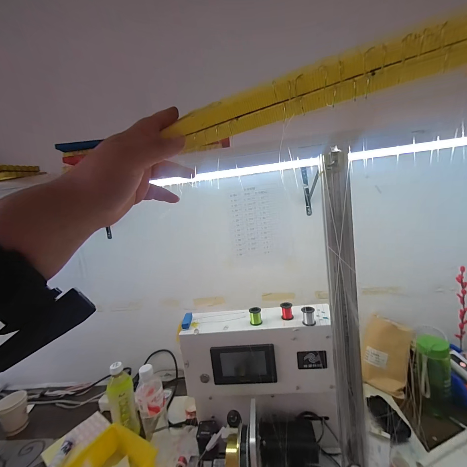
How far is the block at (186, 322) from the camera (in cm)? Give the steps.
Edges: (190, 312), (183, 330)
Actual size: about 4.7 cm
Apparent size = sqrt((190 - 183)^2 + (330 - 312)^2) = 19 px
Focal length: about 230 px
Depth = focal length * actual size / apparent size = 230 * 4.7 / 19 = 56.9 cm
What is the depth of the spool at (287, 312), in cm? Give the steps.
Edges: (285, 302), (287, 320)
Actual size: about 4.3 cm
Apparent size = sqrt((287 - 285)^2 + (320 - 302)^2) = 18 px
Depth = focal length * actual size / apparent size = 230 * 4.3 / 18 = 54.9 cm
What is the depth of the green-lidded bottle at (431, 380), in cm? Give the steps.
Edges: (431, 334), (437, 414)
Actual size: about 21.4 cm
Apparent size = sqrt((437 - 431)^2 + (414 - 334)^2) = 80 px
Depth = focal length * actual size / apparent size = 230 * 21.4 / 80 = 61.5 cm
